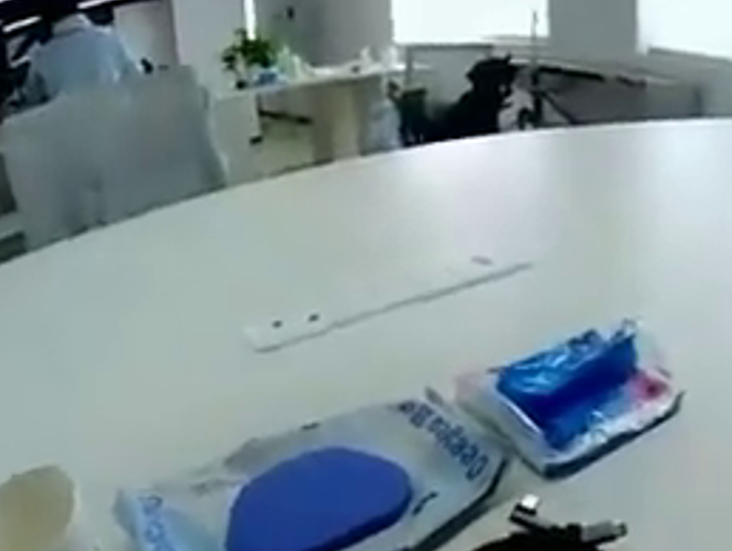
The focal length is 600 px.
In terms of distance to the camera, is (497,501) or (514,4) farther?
(514,4)

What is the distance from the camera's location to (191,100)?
1.241m

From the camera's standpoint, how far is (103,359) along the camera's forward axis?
0.531m

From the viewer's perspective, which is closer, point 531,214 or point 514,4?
point 531,214

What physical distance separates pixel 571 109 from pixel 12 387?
2.710m

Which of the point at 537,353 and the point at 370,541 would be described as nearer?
the point at 370,541

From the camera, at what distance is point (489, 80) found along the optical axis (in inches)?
102.28

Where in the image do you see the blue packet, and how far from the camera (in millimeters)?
(574, 393), 371 millimeters

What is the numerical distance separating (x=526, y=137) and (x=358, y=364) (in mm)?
917

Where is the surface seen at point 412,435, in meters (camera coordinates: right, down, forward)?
(0.029, 0.099, 0.363)

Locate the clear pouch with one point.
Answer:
(310, 518)

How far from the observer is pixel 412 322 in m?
0.520

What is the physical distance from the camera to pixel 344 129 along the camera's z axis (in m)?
3.962

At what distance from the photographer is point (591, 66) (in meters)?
2.562

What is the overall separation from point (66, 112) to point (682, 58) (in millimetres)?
2439

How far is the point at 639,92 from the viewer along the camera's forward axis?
7.395ft

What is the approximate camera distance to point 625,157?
1.046m

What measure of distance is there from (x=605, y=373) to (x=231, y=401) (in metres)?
0.274

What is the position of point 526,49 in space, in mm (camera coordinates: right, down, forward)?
(858, -1312, 3170)
